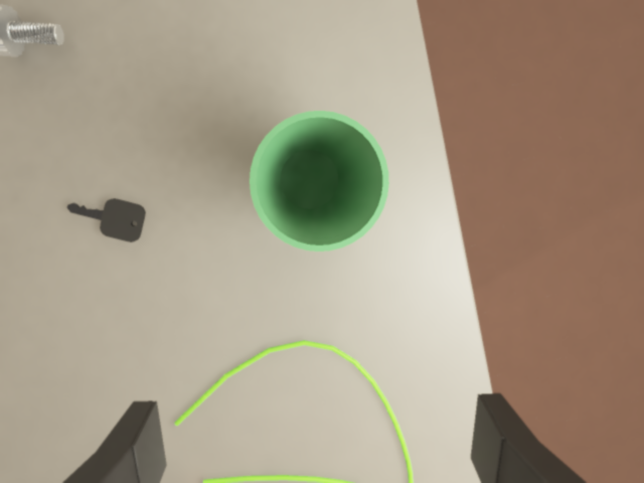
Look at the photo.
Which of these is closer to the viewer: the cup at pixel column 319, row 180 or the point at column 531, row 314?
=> The cup at pixel column 319, row 180.
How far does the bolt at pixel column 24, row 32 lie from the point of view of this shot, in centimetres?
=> 27.2 cm.
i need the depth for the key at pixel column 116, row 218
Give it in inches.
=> 12.1 in.
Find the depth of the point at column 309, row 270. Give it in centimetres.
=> 32.8 cm.
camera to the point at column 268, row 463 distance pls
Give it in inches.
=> 13.7 in.
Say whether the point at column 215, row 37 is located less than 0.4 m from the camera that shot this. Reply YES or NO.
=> YES.
